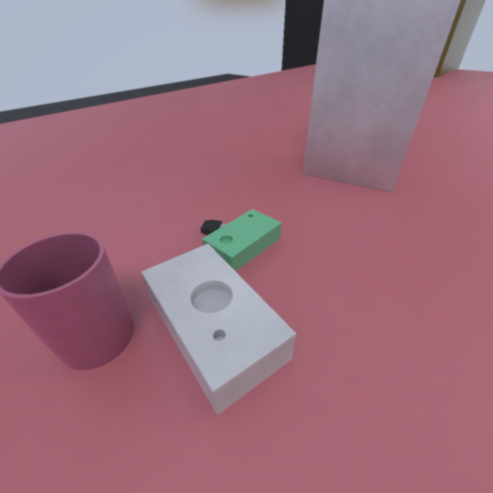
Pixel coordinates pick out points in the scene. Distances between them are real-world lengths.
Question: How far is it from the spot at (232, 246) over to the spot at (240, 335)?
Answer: Approximately 0.09 m

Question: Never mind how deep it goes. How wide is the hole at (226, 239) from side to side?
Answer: Approximately 0.01 m

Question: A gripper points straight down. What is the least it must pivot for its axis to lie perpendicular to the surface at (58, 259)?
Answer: Approximately 90 degrees

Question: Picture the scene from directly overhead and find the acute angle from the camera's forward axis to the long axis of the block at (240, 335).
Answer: Approximately 35 degrees

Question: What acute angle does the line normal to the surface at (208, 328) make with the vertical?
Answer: Approximately 0 degrees

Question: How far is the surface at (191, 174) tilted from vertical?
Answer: Approximately 90 degrees

